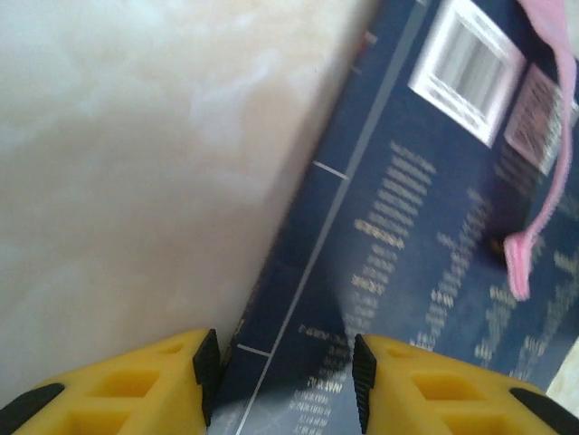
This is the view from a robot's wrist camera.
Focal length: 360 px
<question>How far away does the pink strap located at [562, 170] sit from the point where this was shot?</question>
<answer>About 117 mm from the camera.</answer>
<question>Does point [353, 82] lie beyond 200 mm of the camera?</question>
<answer>No.</answer>
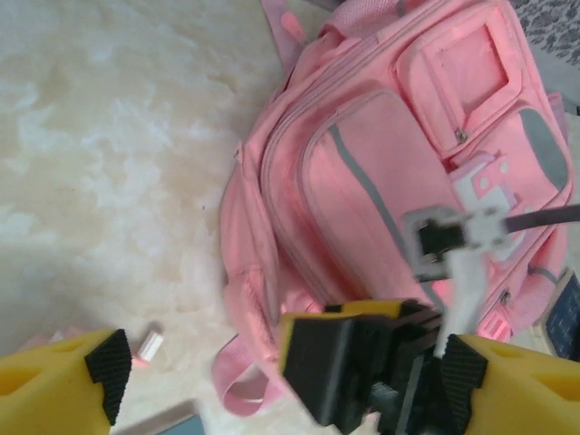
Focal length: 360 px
<question>How far away does the backpack located at [381, 172] sit from the point where this was shot?</question>
<answer>About 292 mm from the camera.</answer>
<question>Does point [75, 315] lie beyond 200 mm of the camera?</question>
<answer>Yes.</answer>
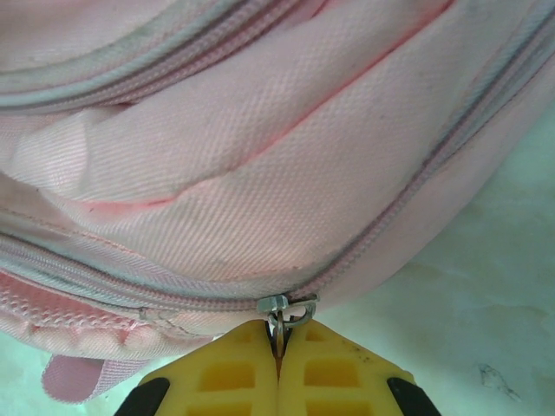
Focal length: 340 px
<question>How far away does point [489, 269] sit from the point where this was shot?</question>
<answer>About 129 mm from the camera.</answer>
<question>Does the slider located at [286, 305] lie beyond 200 mm of the camera?</question>
<answer>No.</answer>
